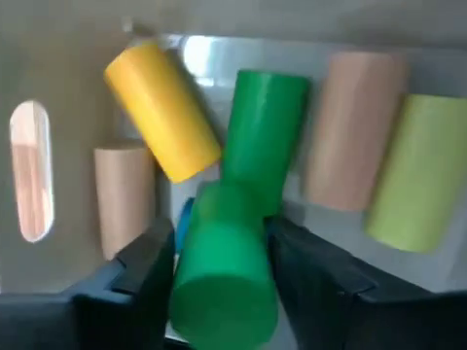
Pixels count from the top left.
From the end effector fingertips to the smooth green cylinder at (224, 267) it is 3 cm.
